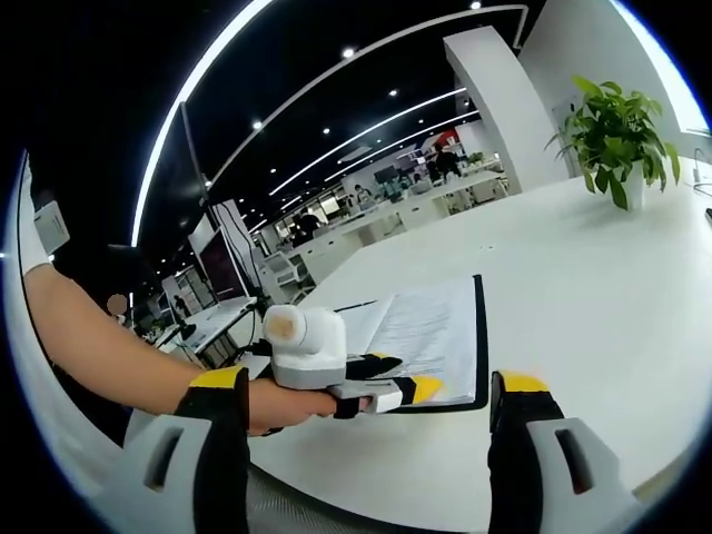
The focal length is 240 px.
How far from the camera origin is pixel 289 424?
0.176 metres

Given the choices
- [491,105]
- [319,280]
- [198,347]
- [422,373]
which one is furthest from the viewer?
[319,280]

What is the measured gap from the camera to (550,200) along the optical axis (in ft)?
2.121

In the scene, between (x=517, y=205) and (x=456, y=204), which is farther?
(x=456, y=204)

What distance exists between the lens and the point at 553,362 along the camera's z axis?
19.1 cm

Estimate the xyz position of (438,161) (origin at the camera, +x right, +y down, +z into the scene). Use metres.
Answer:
(1.438, -2.158, 4.101)

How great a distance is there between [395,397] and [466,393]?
0.270 ft

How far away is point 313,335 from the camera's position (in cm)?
18.3

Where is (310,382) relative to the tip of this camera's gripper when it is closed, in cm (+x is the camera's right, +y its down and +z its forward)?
(-5.2, 3.4, 5.9)

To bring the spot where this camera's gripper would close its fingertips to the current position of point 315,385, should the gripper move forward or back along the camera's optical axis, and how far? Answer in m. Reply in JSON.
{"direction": "forward", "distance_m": 0.061}

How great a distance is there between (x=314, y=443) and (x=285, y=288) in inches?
135.10

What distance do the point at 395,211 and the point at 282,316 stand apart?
8.407ft

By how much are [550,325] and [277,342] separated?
32.8 cm

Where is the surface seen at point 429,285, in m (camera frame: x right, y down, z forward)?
(0.143, 0.030, 0.507)

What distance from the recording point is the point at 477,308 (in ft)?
1.187

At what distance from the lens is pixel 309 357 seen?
18.5 centimetres

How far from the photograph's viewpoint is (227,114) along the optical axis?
2.139 m

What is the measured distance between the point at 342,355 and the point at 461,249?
1.814 ft

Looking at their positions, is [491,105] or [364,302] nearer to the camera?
[364,302]

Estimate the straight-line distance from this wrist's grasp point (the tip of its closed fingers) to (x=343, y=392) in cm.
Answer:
8.5

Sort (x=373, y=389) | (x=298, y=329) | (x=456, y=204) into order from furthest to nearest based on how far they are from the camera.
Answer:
(x=456, y=204), (x=373, y=389), (x=298, y=329)

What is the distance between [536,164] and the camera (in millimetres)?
1962

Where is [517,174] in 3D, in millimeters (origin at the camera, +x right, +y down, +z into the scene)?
(1743, -1118, 2110)

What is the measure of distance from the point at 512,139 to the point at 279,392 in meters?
2.958

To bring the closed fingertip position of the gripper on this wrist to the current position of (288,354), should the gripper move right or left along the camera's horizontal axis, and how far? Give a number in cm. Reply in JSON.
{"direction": "left", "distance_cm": 6.9}

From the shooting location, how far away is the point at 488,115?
2019 millimetres

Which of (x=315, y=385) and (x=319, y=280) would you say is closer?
(x=315, y=385)
